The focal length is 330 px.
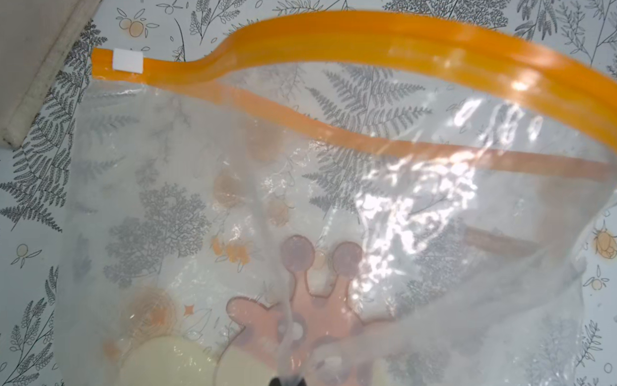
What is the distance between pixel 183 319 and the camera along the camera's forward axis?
228mm

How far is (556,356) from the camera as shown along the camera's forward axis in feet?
0.854

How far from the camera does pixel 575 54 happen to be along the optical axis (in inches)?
11.89

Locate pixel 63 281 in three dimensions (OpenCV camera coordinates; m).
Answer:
(-0.179, 0.061, 0.229)

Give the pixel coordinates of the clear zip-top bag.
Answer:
[369,196]

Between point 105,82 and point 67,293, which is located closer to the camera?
point 67,293

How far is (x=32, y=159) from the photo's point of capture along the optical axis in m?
0.240

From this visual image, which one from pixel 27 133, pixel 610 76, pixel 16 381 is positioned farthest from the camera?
pixel 610 76

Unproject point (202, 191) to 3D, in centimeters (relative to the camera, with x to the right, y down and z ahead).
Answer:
(-8.2, -0.1, 25.1)

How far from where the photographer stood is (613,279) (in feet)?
0.897

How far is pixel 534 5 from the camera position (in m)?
0.306

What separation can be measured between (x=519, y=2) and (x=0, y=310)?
469 millimetres

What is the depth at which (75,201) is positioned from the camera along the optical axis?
23.8cm

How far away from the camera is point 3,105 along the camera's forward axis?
22.4cm

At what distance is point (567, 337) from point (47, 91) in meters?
0.431

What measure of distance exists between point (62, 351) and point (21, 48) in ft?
0.659

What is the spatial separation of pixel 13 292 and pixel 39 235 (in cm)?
4.1

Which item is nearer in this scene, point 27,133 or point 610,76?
point 27,133
